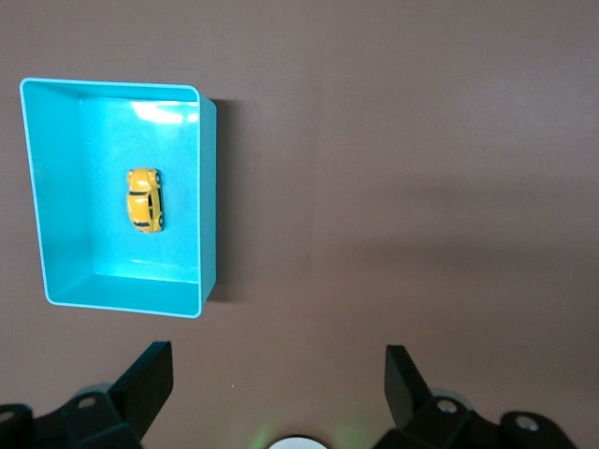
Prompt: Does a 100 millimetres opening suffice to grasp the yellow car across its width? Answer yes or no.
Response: yes

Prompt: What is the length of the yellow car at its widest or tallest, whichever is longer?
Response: 102 millimetres

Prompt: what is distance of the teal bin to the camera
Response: 578 millimetres

